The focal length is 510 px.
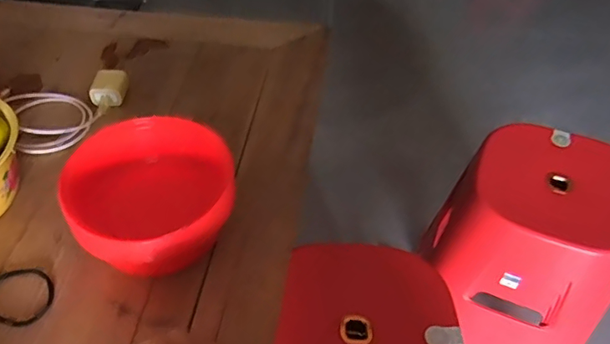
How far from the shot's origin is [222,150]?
52.7 centimetres

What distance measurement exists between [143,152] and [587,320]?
86.0cm

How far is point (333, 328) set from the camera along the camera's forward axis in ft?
2.35

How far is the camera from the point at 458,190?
1.14m

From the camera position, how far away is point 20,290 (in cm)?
48.9

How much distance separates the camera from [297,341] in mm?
697

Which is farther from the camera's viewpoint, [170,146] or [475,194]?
[475,194]

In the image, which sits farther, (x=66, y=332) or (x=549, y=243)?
(x=549, y=243)

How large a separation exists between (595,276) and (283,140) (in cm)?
61.5

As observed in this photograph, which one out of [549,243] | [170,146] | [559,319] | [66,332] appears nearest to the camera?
[66,332]

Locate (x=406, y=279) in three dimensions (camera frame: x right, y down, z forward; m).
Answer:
(0.147, 0.160, 0.775)

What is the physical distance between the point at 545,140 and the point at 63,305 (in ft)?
3.01

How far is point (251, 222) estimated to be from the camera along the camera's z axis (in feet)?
1.86

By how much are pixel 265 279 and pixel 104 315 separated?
0.538ft

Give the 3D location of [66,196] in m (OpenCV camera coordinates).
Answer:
(-0.230, 0.023, 0.472)

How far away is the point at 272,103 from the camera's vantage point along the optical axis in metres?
0.70

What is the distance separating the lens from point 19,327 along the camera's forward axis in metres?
0.47

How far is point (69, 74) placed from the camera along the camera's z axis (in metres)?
0.76

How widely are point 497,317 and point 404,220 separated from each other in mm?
562

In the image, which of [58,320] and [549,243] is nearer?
[58,320]

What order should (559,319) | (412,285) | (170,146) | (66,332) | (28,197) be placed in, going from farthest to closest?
(559,319) > (412,285) > (28,197) > (170,146) > (66,332)

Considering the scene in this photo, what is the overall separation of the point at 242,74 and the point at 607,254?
2.132 feet

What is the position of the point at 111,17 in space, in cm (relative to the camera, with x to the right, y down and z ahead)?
(-32.8, -26.1, 84.9)
